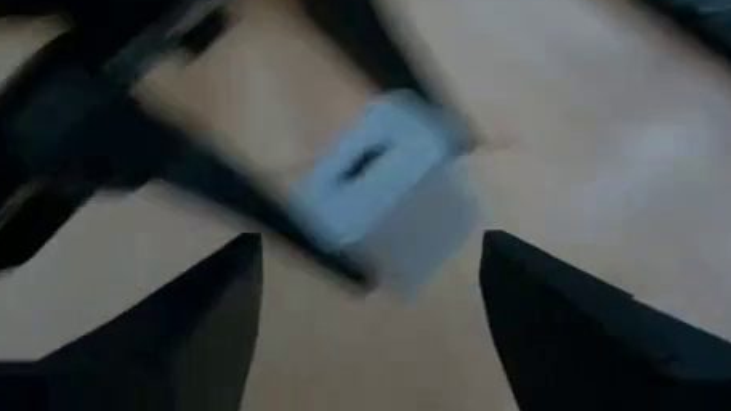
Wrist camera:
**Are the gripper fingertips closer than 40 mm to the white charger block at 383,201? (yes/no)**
yes

